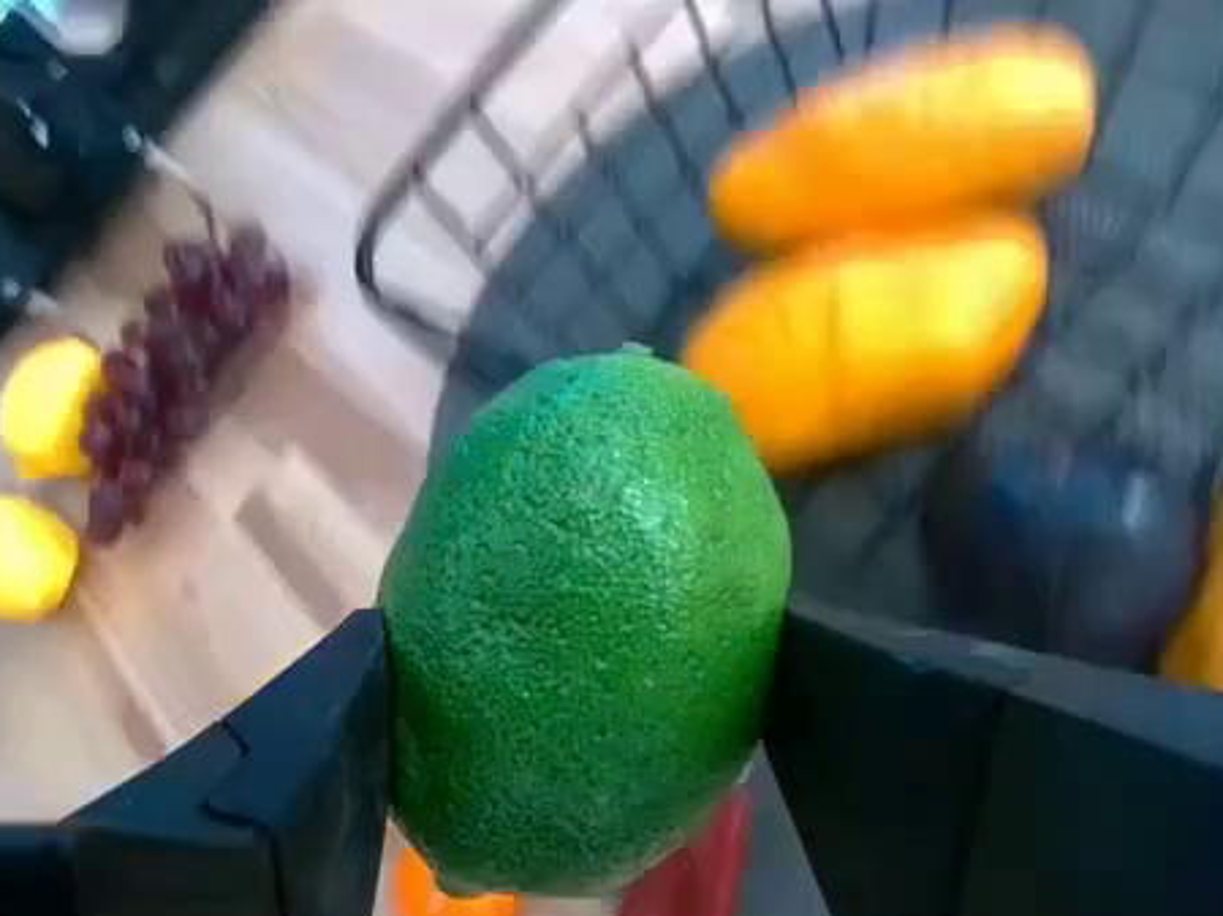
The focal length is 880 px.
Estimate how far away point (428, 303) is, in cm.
39.3
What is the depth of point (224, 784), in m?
0.062
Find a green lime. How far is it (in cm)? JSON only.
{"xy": [585, 623], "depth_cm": 8.8}
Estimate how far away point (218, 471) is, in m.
0.415
